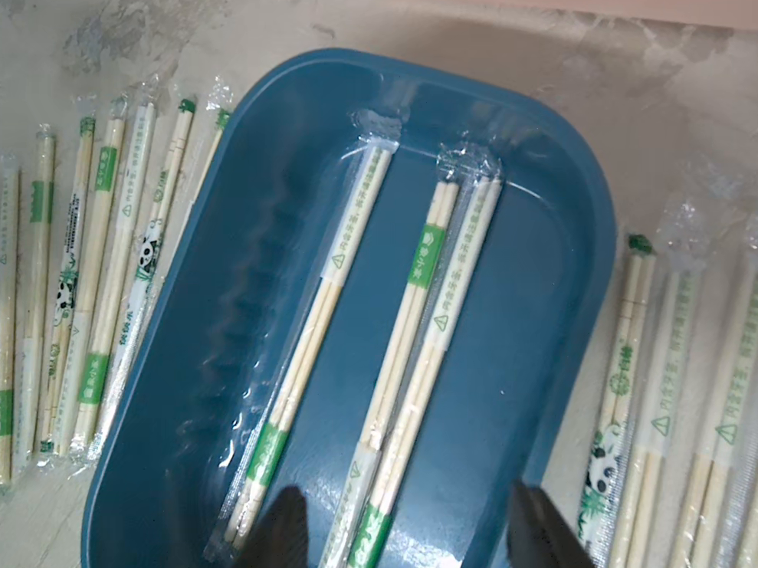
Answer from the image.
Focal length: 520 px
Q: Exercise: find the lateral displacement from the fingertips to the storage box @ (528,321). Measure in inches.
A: 2.0in right.
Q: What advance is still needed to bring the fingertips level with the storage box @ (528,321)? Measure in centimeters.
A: The storage box @ (528,321) is 12.7cm ahead.
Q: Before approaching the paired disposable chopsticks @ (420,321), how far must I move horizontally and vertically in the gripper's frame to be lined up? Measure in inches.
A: Go 0.1in right and 2.1in down.
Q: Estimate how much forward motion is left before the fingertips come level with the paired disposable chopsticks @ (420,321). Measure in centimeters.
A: The paired disposable chopsticks @ (420,321): 13.9cm.
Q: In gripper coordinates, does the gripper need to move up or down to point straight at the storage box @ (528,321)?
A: You'd move down.
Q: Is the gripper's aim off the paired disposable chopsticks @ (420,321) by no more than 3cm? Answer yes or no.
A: No.
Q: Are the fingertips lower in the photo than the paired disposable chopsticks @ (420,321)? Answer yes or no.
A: Yes.
